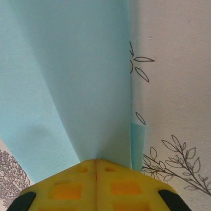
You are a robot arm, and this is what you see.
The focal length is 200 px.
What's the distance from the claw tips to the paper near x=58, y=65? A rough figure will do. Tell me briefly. The gap between the jaw tips and the paper near x=58, y=65 is about 5 centimetres.
